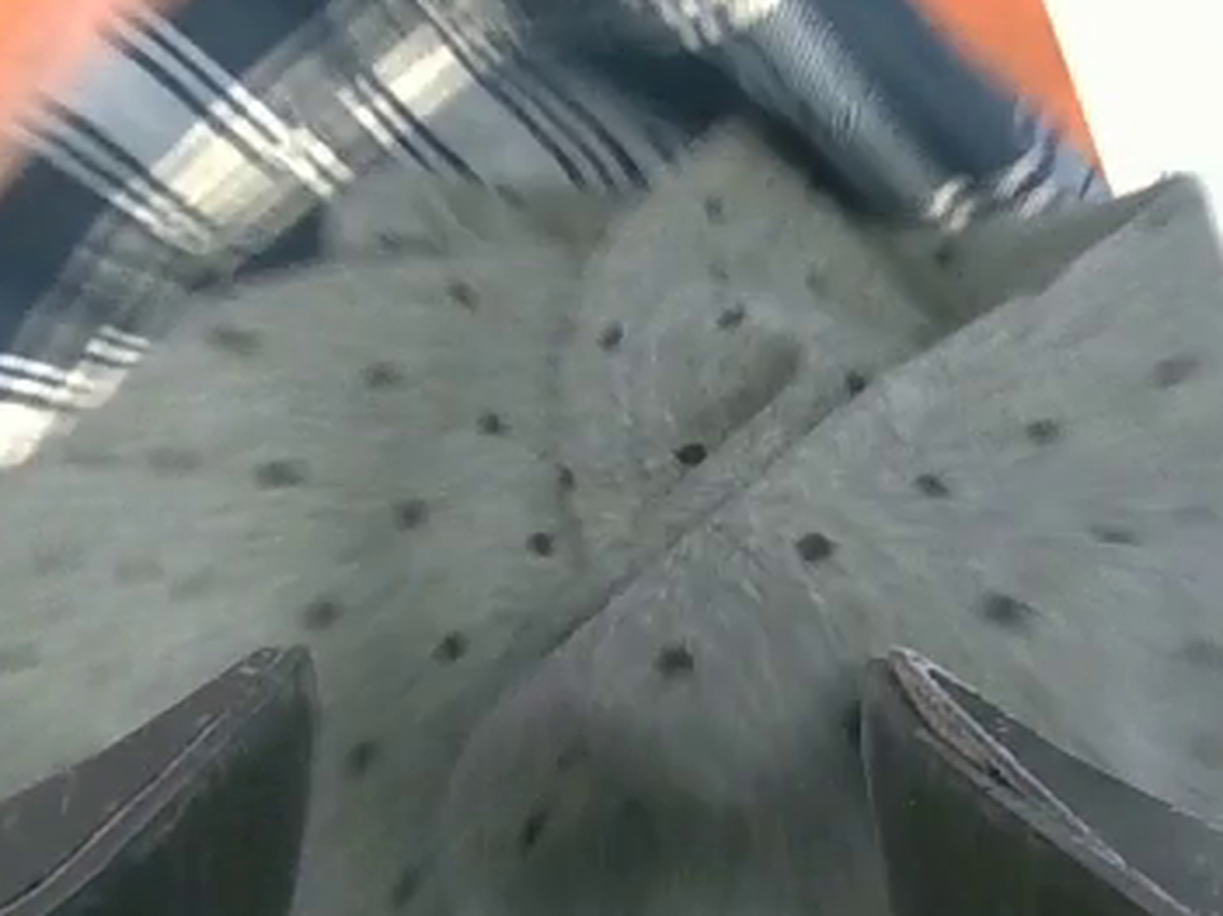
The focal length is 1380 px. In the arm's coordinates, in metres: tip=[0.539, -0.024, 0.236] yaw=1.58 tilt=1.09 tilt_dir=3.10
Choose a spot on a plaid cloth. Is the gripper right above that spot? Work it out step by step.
Plaid cloth: pixel (175, 161)
Spot straight below the gripper: (512, 753)
Error right in the picture ≈ -0.073 m
Error up in the picture ≈ 0.114 m
Picture right, in the arm's axes = (cos(yaw), sin(yaw)) = (cos(1.58), sin(1.58)) = (-0.009, 1.000)
Picture up, in the arm's axes = (-sin(yaw), cos(yaw)) = (-1.000, -0.009)
Move = error right × picture right + error up × picture up = -0.073 × (-0.009, 1.000) + 0.114 × (-1.000, -0.009) = (-0.113, -0.074) m
New position = tip + move = (0.539, -0.024) + (-0.113, -0.074) = (0.426, -0.098) m
Distance to move = √((-0.113)² + (-0.074)²) = 0.135 m
Lined up (within 0.02 m)? 0.135 ≥ 0.02, so no
